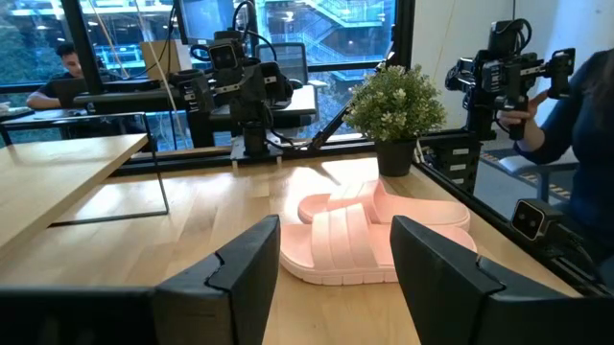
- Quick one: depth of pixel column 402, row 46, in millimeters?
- 733 millimeters
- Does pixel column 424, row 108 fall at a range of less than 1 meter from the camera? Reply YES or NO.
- YES
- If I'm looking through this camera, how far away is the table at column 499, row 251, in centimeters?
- 42 centimeters
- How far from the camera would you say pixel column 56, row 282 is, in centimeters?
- 41 centimeters
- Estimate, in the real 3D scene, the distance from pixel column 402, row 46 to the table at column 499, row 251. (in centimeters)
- 52 centimeters
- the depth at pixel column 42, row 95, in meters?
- 2.03 meters
